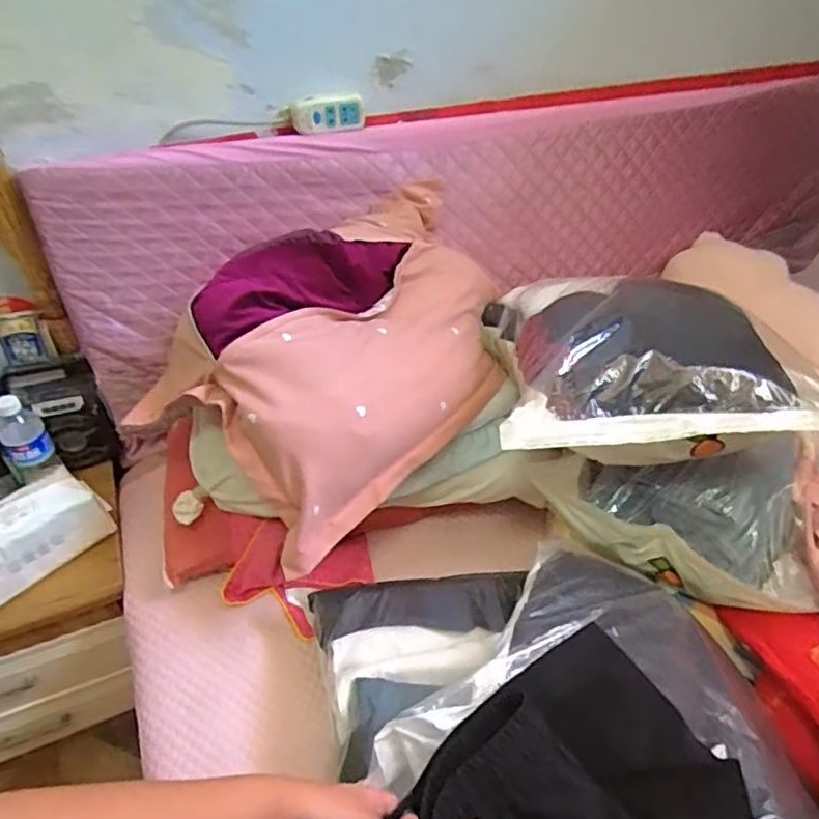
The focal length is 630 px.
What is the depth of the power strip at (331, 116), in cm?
104.1
